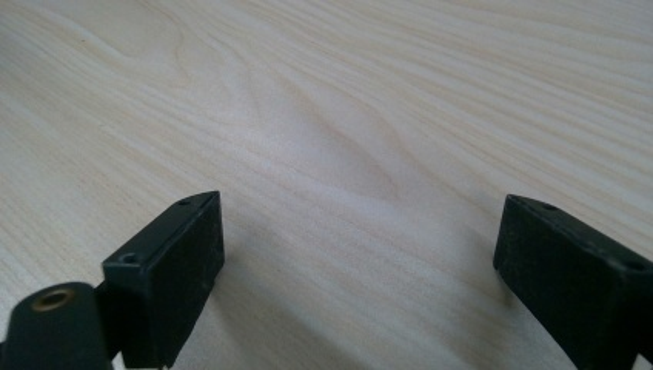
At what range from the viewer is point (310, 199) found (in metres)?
0.112

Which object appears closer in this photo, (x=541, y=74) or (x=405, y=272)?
(x=405, y=272)

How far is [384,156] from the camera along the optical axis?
0.120 metres

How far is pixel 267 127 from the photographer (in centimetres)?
12.6

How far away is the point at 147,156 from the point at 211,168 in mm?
25

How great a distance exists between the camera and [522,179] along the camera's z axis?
11.5 cm

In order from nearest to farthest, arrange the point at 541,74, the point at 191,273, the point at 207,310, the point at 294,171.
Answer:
the point at 191,273 → the point at 207,310 → the point at 294,171 → the point at 541,74

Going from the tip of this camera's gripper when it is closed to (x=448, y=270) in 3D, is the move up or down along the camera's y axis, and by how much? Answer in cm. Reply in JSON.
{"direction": "down", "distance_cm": 1.9}

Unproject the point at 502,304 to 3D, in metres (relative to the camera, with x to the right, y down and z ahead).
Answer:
(0.051, 0.034, 0.095)

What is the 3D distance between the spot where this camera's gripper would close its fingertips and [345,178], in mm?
10

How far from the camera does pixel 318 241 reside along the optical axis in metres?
0.105

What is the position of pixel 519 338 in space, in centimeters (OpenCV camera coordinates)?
(5.3, 4.2, 9.1)

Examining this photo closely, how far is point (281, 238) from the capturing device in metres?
0.105

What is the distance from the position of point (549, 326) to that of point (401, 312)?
3.6 cm

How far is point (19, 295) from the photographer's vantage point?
9.7 centimetres

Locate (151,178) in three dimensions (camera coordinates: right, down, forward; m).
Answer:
(-0.060, -0.002, 0.115)

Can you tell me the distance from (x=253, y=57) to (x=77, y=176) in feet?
0.264

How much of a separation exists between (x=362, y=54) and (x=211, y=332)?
12.0 cm

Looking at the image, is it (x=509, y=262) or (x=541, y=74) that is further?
(x=541, y=74)

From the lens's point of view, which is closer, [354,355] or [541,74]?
[354,355]

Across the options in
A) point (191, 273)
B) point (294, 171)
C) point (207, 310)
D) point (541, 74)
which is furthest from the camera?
point (541, 74)

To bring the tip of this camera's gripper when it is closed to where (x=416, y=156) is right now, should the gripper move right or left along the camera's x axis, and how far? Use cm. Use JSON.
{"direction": "right", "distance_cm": 2.4}

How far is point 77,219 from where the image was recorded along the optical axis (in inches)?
4.24

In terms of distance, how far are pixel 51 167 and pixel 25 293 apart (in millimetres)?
44

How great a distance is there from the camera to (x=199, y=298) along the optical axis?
0.075m

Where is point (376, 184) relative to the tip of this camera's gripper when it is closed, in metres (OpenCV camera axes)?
(0.008, -0.007, 0.002)

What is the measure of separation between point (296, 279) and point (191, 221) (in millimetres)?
40
